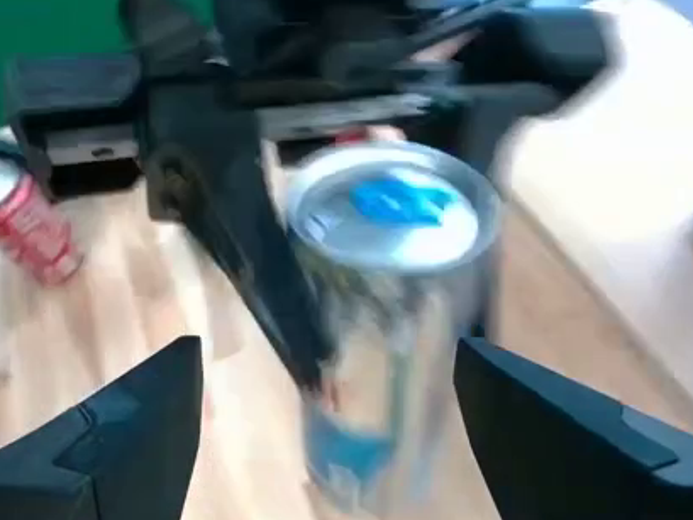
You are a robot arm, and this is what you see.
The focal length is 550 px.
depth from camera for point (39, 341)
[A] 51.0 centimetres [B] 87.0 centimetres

A

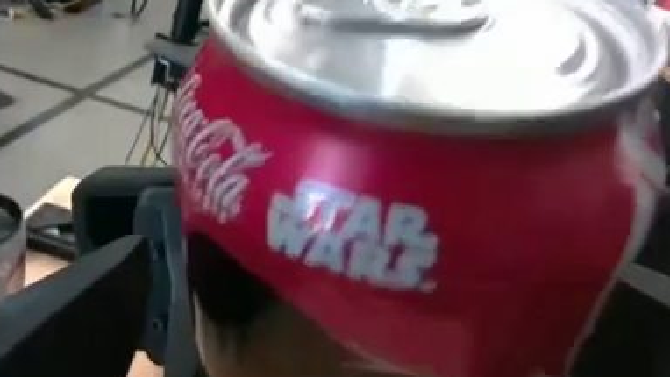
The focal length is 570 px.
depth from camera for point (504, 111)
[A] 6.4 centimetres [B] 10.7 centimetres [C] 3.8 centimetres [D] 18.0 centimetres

A

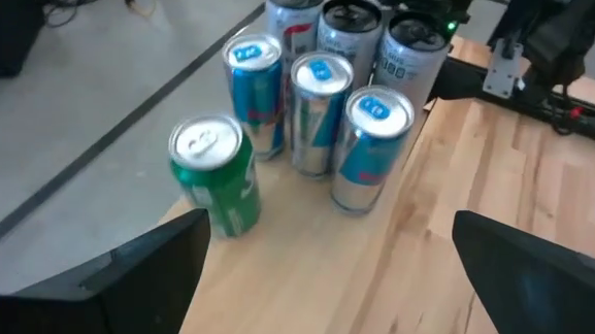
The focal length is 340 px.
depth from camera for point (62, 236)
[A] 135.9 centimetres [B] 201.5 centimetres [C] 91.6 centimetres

A

